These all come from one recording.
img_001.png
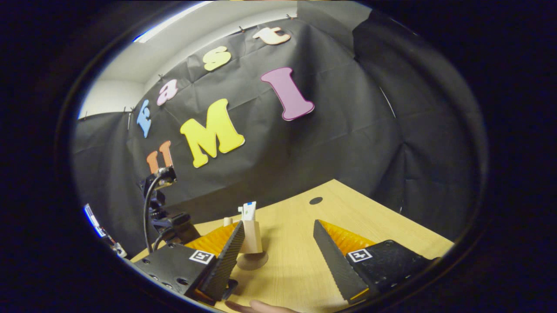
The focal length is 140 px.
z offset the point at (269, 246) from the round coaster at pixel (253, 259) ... 4.7 cm
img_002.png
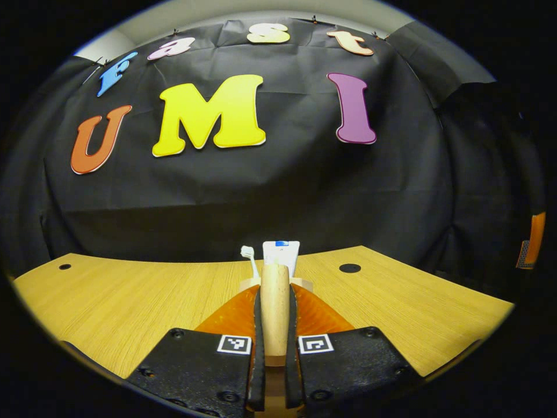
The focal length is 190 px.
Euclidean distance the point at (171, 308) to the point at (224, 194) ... 29.6 cm
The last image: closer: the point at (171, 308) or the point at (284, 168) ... the point at (171, 308)
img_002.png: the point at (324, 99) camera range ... 37.9 cm
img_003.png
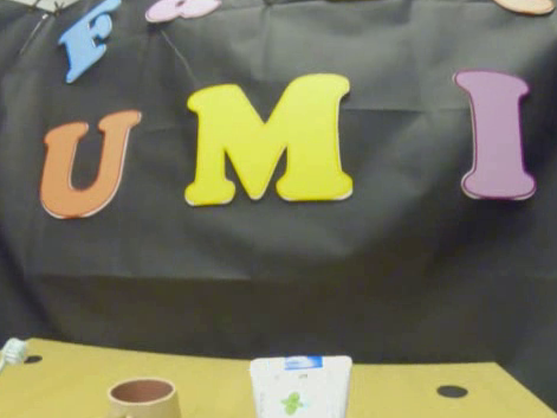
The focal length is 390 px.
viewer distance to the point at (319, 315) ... 68.2 cm
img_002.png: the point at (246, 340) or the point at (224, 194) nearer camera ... the point at (246, 340)
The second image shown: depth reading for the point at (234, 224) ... 43.2 cm
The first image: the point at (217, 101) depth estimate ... 61.8 cm
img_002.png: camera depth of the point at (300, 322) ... 9.0 cm
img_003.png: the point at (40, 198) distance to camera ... 90.5 cm
